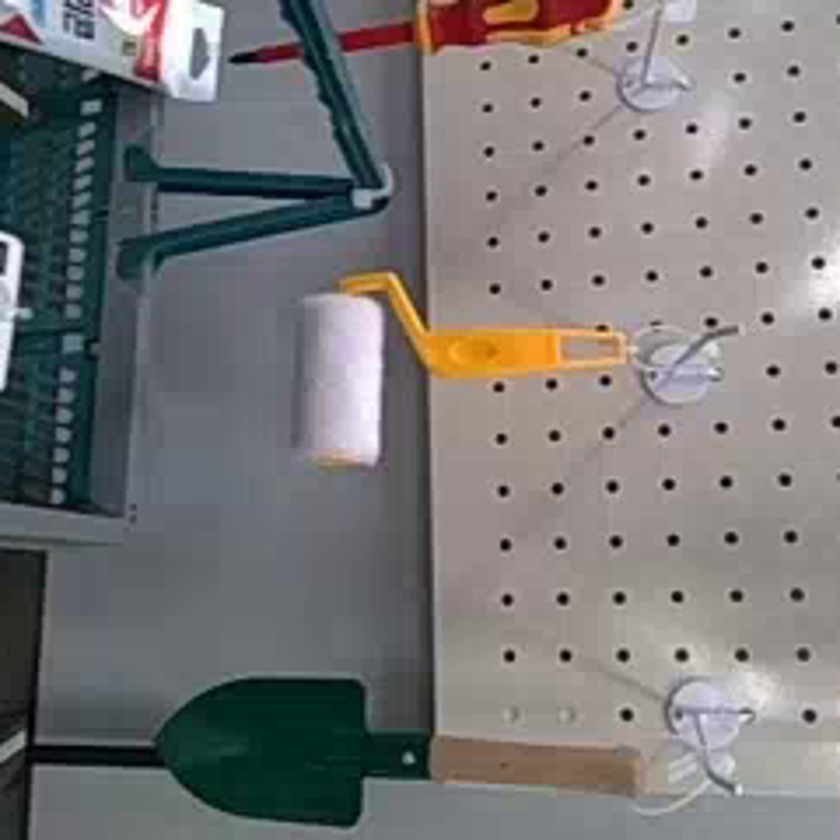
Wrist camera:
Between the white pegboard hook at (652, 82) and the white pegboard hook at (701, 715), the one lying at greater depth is the white pegboard hook at (652, 82).
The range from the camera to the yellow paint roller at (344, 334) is 354 millimetres.
